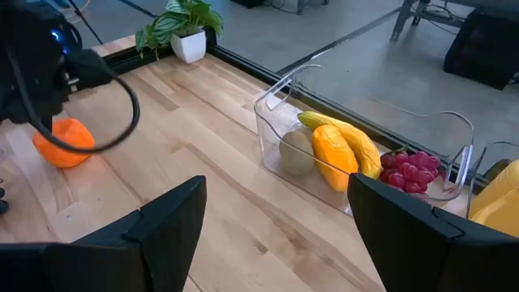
**Question:** As seen in the frame, should the fruit located at <365, 149> be carried up or down to reach the yellow bottle located at <495, 208>?
**Answer:** down

**Question:** Relative to the fruit located at <365, 149>, which way is the yellow bottle located at <495, 208> in the photo: right or left?
**Answer:** right

**Question:** Destination is the yellow bottle located at <495, 208>. Moving the fruit located at <365, 149> there: closer to the camera or farther from the camera?
**Answer:** closer

